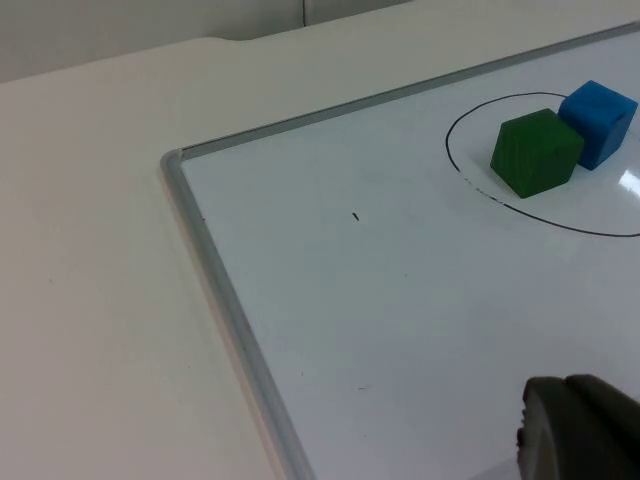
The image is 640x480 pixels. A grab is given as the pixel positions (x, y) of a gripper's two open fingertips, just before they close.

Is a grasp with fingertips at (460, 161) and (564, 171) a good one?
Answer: No

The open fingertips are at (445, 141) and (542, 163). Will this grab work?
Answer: No

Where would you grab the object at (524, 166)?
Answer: [[483, 149], [588, 167]]

